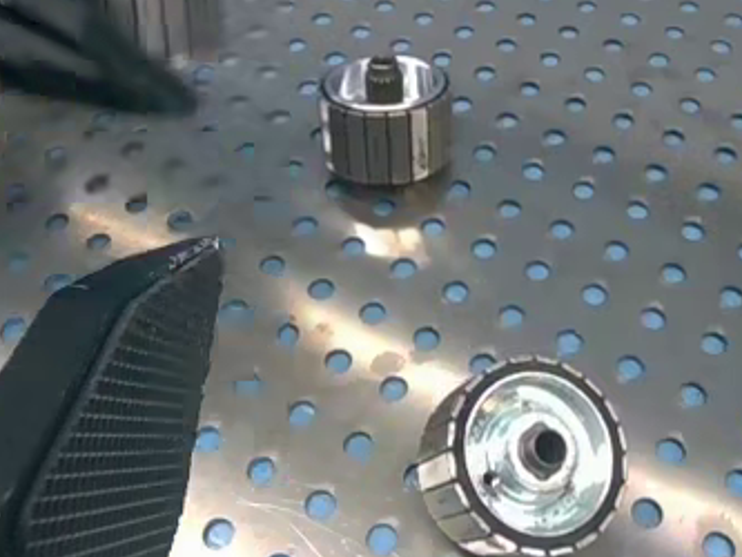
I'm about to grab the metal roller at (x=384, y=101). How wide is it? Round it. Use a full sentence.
To fit around the metal roller at (x=384, y=101), the fingers should spread 0.03 meters.
